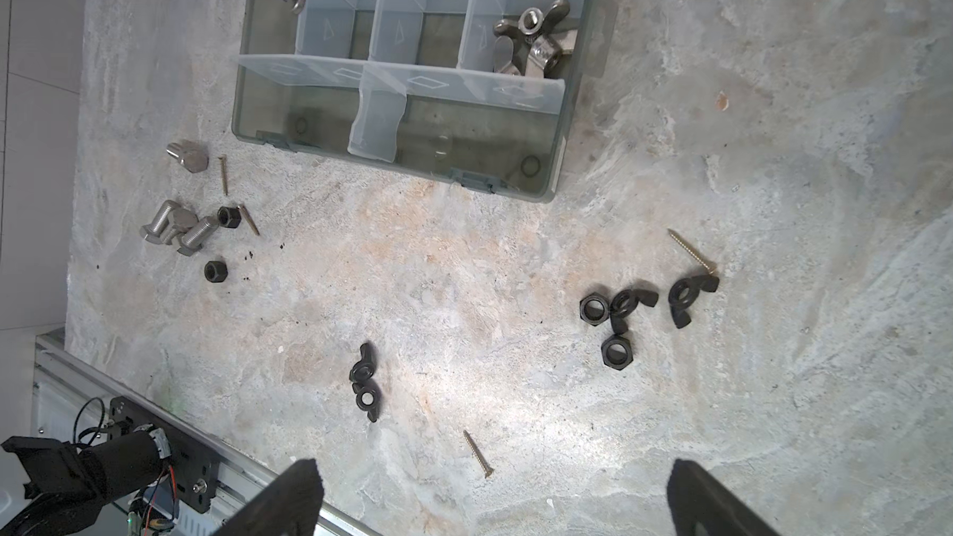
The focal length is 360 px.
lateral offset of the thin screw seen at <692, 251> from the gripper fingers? Looks like 0.140 metres to the right.
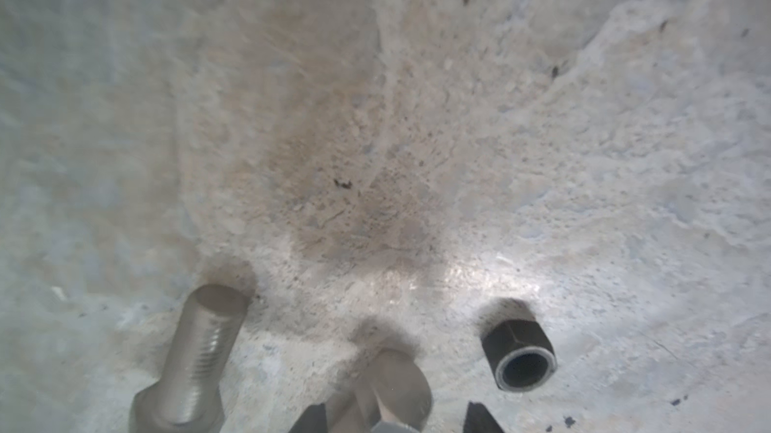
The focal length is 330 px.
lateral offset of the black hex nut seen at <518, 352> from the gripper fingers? Looks like 0.039 metres to the right.
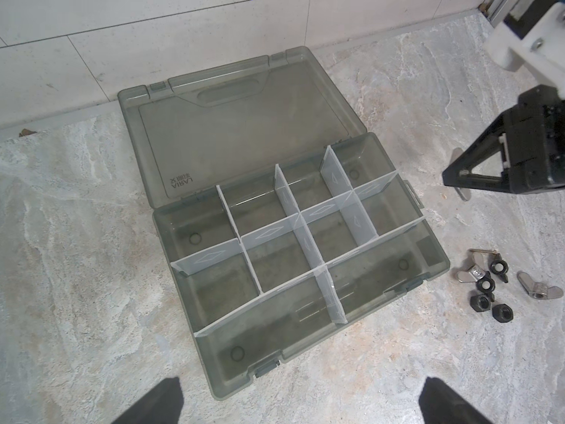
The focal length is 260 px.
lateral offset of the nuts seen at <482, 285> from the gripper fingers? Looks like 0.262 metres to the right.
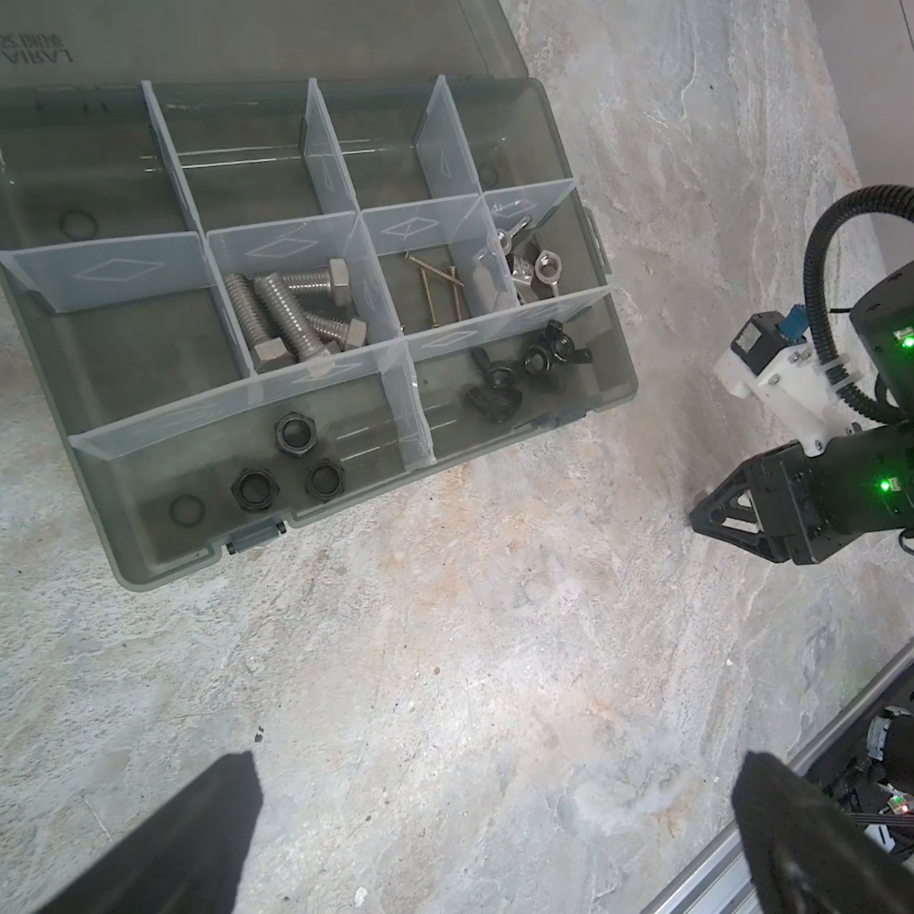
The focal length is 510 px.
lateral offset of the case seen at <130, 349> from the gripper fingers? Looks like 0.182 metres to the left.
